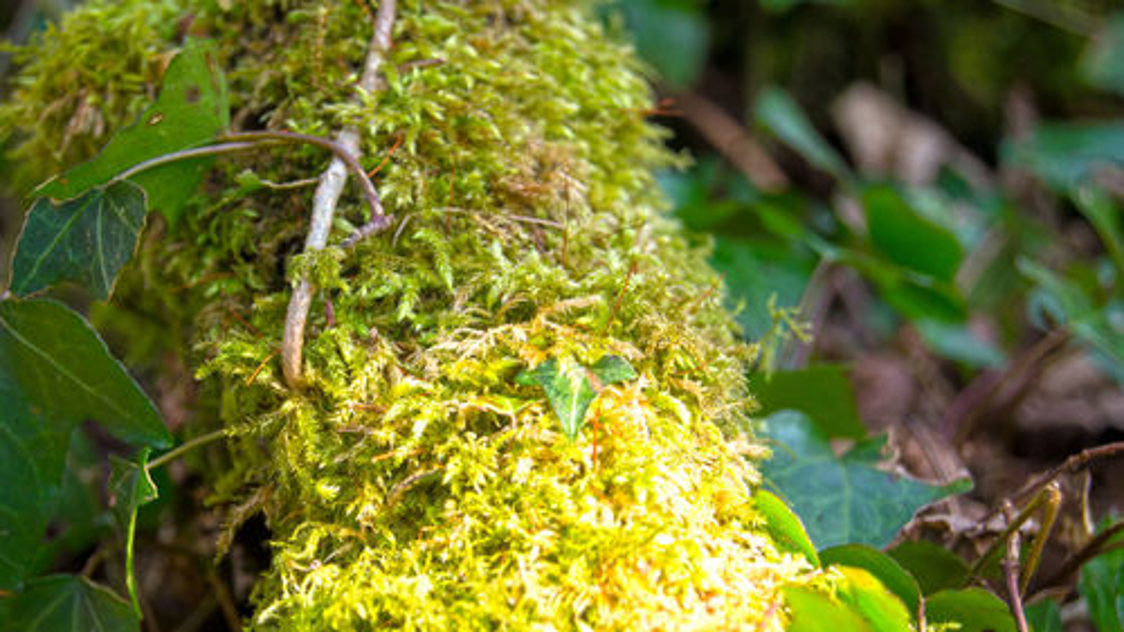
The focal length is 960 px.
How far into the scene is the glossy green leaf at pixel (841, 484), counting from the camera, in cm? 26.6 cm
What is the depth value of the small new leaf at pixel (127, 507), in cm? 21.7 cm
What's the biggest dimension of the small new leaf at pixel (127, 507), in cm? 3.5 cm
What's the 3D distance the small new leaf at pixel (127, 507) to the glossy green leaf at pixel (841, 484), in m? 0.183 m
